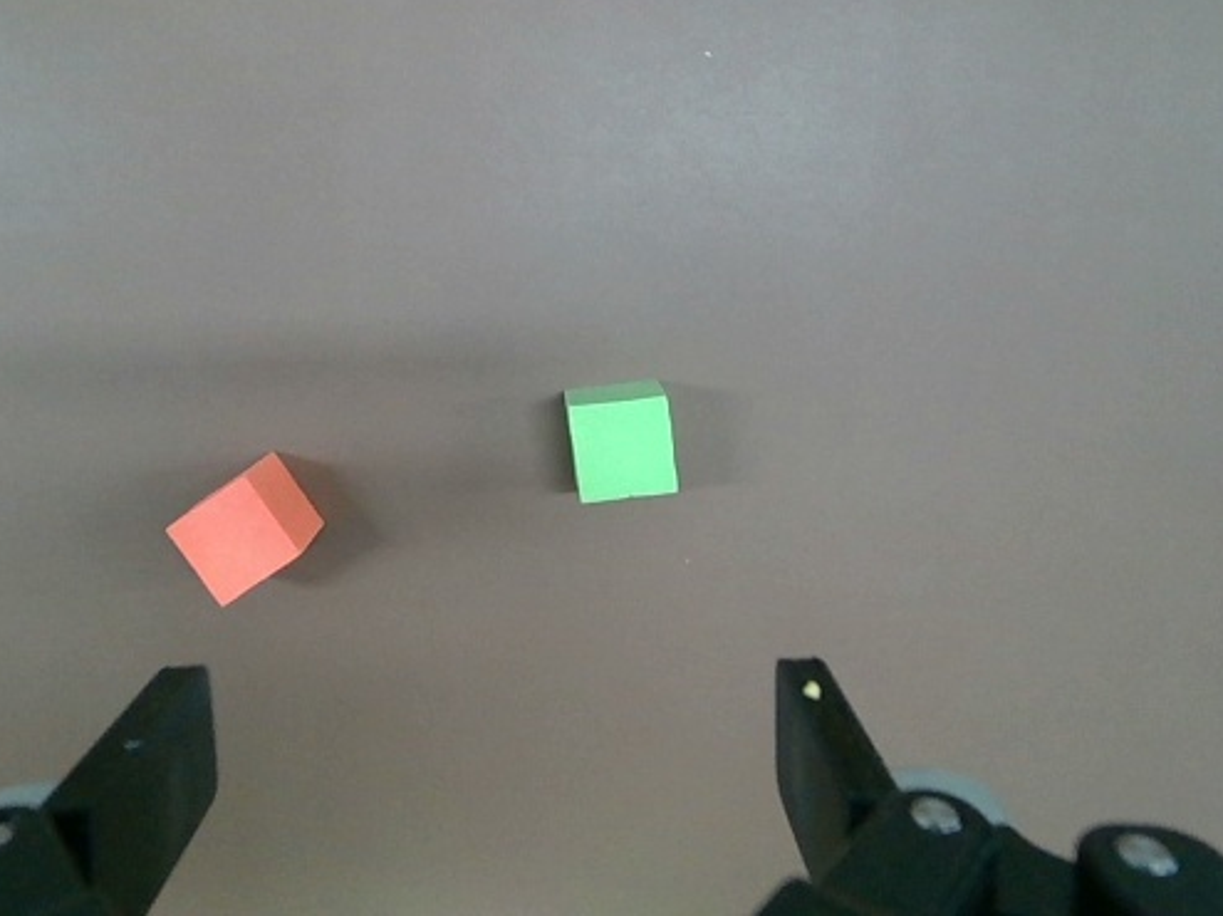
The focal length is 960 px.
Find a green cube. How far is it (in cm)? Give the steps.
Position in the image: (622, 444)
Edges: (574, 448), (672, 435)
Apparent size = √((672 − 574)² + (448 − 435)²) = 99 px
Physical size ≈ 5.8 cm
Depth = focal length × physical size / apparent size = 960 × 5.8 / 99 = 56.2 cm
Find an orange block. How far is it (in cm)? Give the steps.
Position in the image: (253, 526)
Edges: (194, 567), (302, 492)
Apparent size = √((302 − 194)² + (567 − 492)²) = 131 px
Physical size ≈ 7.7 cm
Depth = focal length × physical size / apparent size = 960 × 7.7 / 131 = 56.4 cm
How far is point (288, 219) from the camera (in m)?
0.609
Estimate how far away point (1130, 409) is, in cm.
61.7
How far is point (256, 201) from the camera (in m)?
0.608
